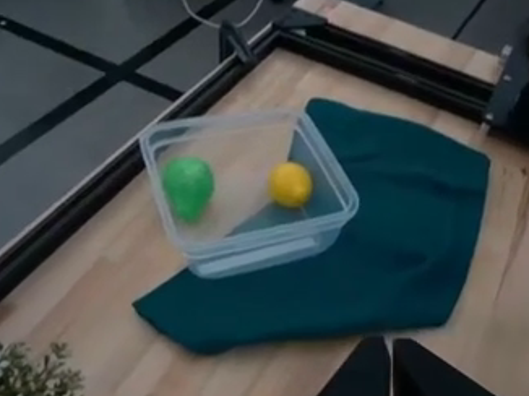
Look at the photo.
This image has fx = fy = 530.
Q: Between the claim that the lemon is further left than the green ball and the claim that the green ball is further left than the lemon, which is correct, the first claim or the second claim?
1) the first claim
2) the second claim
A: 2) the second claim
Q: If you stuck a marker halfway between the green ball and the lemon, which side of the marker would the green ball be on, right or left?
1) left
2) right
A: 1) left
